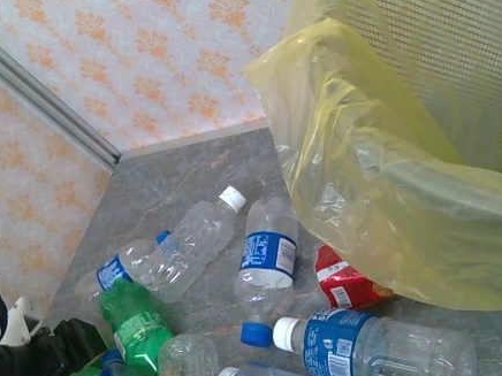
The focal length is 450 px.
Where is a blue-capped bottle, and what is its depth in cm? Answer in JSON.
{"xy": [264, 291], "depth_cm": 45.0}
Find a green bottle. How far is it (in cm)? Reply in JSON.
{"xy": [128, 309], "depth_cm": 53.4}
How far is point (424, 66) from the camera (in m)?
0.249
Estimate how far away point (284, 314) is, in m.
0.473
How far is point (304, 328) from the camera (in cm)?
39.3
